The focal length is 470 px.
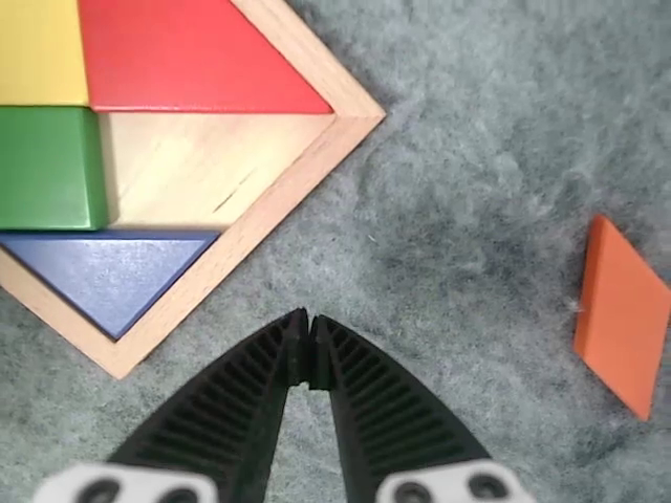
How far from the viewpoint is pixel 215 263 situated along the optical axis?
0.479ft

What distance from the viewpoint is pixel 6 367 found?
164 mm

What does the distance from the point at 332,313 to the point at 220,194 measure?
0.176 feet

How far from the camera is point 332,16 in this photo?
5.38 inches

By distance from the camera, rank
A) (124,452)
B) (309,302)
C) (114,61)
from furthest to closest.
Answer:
(309,302) > (114,61) > (124,452)

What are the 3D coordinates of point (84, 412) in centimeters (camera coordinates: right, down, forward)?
(-9.3, 5.7, 16.8)

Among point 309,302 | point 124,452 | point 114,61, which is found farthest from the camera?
point 309,302

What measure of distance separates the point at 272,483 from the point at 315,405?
0.04 meters

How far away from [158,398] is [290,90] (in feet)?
0.38

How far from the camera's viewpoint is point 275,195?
0.465ft

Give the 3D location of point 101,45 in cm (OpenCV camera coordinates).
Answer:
(-6.7, -5.7, 13.0)

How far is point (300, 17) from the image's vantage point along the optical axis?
137 millimetres

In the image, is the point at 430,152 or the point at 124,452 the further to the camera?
the point at 430,152

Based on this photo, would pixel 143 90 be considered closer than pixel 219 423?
No

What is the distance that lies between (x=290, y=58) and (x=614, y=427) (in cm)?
16.6

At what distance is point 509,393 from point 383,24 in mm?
128

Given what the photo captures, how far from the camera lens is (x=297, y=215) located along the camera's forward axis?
0.497ft

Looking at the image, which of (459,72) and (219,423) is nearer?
(219,423)

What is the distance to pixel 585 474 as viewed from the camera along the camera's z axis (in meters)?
0.17

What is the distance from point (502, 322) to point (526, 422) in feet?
0.13

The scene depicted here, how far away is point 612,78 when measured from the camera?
0.14 m

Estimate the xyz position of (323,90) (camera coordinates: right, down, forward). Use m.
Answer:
(-0.006, -0.046, 0.133)

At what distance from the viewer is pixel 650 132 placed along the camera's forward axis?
0.14 m
